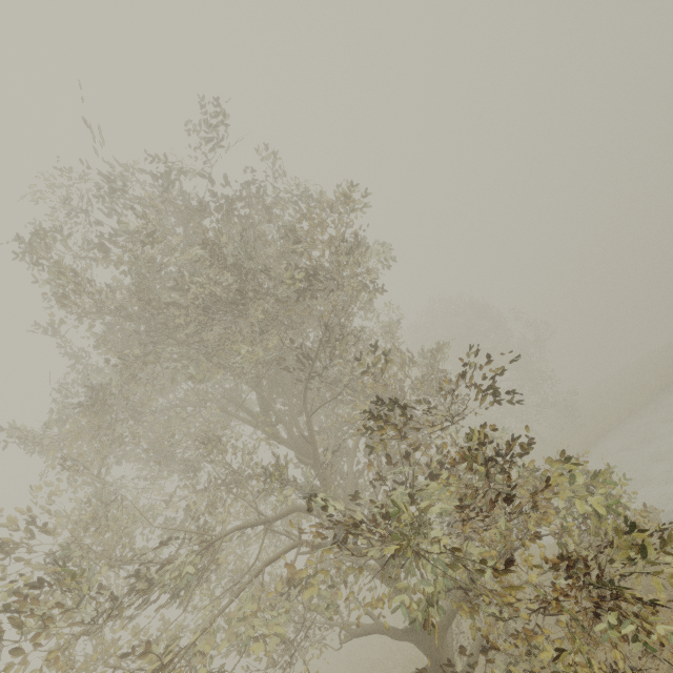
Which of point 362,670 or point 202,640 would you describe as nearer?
point 202,640

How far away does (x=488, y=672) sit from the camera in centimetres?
957

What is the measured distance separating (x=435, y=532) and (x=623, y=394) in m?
33.8

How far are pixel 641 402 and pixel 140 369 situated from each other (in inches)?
1262

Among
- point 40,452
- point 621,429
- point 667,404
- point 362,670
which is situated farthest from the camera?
point 621,429

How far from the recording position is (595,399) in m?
34.7

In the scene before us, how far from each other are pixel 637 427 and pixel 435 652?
901 inches

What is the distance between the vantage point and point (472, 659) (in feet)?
21.6

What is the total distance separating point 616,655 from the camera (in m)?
3.60

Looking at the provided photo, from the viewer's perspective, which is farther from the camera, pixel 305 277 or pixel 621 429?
pixel 621 429

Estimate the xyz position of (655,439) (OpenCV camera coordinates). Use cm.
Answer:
(1734, 557, 1828)

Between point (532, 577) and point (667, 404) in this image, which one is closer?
point (532, 577)

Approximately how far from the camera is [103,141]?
593cm

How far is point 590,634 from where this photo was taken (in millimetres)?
3715

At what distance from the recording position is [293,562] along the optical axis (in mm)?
6023

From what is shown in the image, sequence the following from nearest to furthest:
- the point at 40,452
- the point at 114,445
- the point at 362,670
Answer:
1. the point at 40,452
2. the point at 114,445
3. the point at 362,670

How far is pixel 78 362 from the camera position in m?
8.91

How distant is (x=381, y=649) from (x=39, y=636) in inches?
697

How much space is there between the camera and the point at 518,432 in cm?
3134

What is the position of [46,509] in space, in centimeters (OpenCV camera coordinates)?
(-429, 256, 499)
